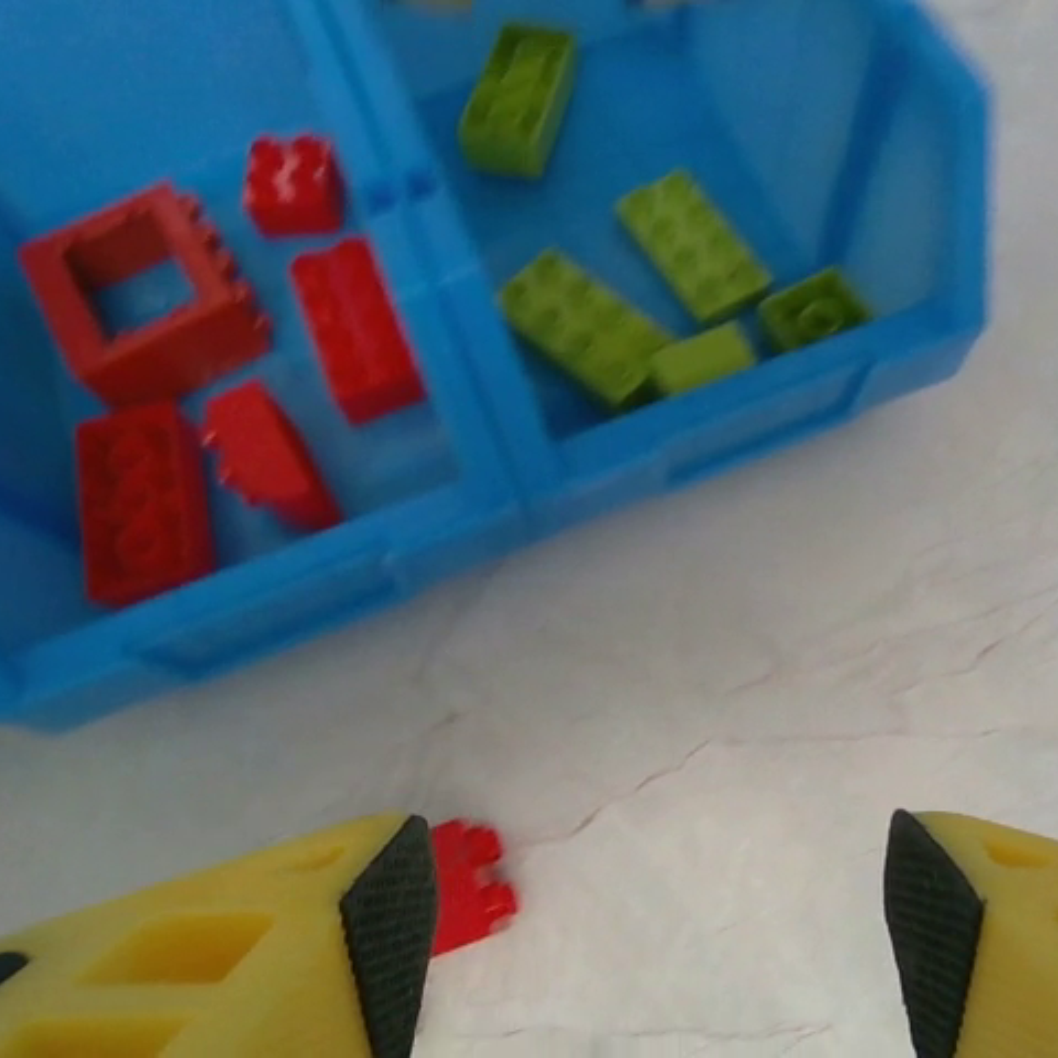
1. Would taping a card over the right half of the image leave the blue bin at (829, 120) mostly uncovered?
no
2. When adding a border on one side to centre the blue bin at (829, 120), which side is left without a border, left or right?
left
